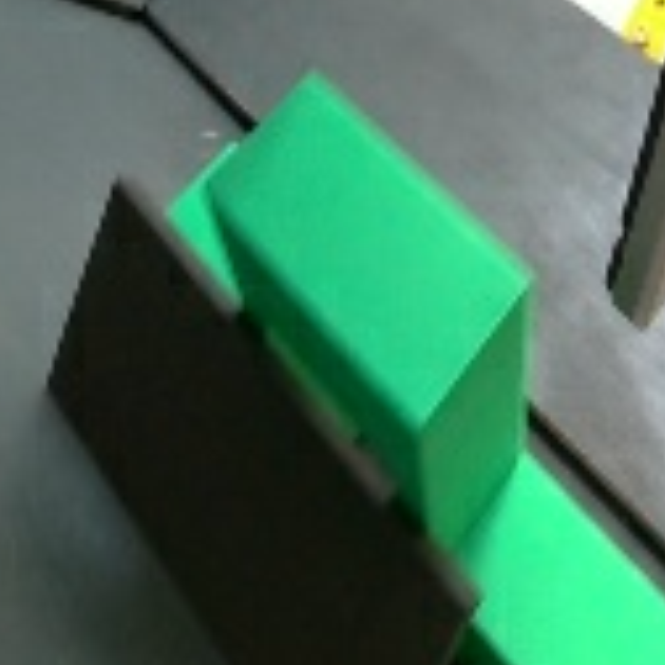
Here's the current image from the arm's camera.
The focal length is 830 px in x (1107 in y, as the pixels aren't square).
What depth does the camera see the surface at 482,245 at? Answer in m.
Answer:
0.151 metres
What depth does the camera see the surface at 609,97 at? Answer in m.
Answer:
0.464 metres
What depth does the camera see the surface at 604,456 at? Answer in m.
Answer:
0.379 metres
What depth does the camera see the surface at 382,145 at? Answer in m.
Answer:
0.164 metres
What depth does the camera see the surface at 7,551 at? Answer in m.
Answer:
0.183 metres
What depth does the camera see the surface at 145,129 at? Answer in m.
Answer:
0.410 metres
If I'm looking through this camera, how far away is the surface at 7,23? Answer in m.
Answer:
0.414 metres
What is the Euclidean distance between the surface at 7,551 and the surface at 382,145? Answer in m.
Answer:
0.102 metres
